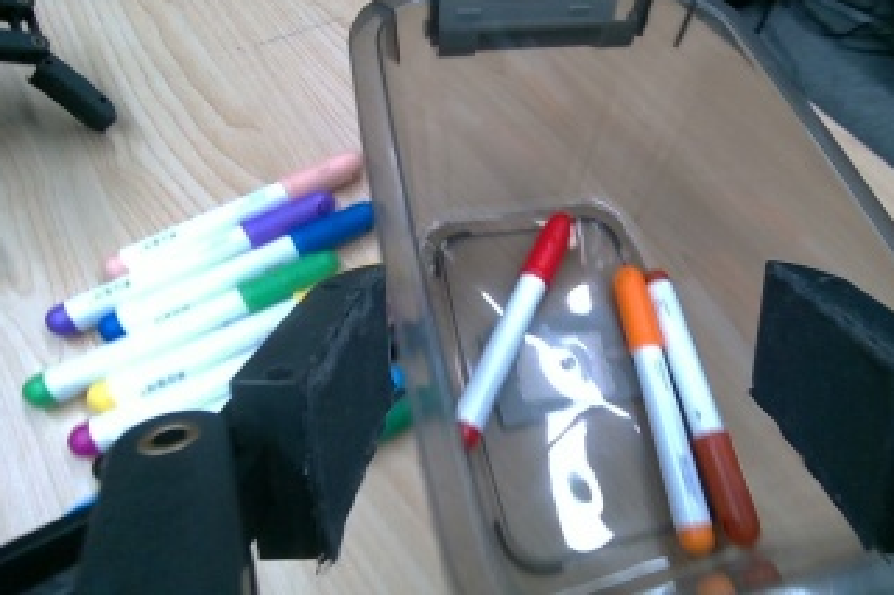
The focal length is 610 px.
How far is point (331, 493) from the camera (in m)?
0.071
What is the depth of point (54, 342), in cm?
26.7
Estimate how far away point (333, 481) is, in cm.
7.2
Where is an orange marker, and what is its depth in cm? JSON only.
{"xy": [638, 322], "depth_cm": 29.4}
